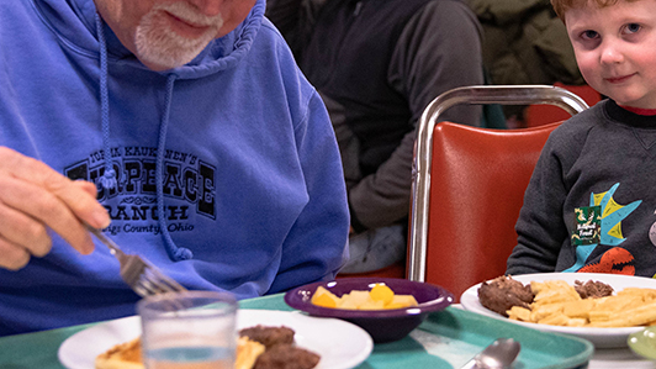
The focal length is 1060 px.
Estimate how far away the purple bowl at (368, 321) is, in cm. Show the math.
Opposite edges: (284, 297), (450, 305)
Real size ≈ 15.6 cm
Size in the image = sqrt((450 - 284)^2 + (305 - 297)^2) = 166 px
Depth = focal length * real size / size in the image = 1060 * 15.6 / 166 = 99.6 cm
